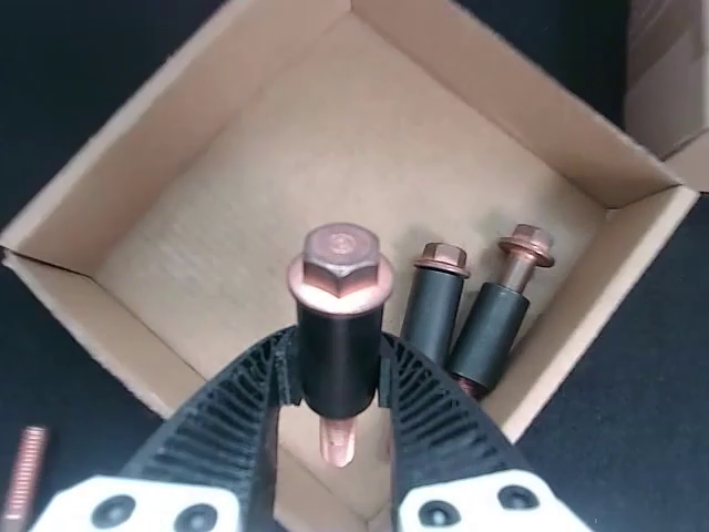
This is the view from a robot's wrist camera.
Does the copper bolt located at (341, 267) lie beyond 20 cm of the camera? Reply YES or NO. NO
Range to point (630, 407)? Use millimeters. 191 mm
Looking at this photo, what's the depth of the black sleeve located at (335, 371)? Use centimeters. 11.5 cm
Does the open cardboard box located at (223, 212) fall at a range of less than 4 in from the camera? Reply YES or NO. NO
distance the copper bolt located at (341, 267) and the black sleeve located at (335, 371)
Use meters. 0.030 m
